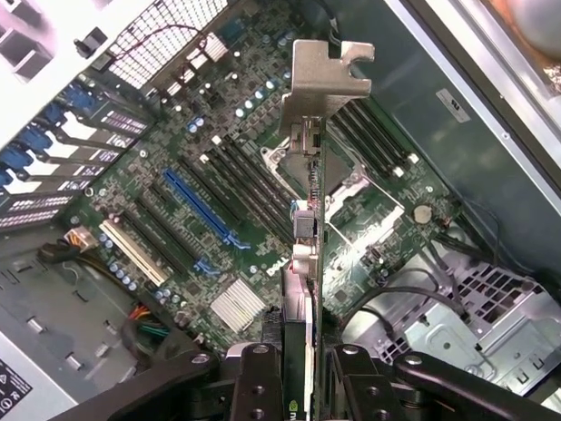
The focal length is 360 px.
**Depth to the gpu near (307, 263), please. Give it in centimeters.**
15.2 cm

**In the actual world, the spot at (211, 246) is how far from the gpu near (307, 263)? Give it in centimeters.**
24.0 cm

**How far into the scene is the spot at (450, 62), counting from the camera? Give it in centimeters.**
22.0 cm

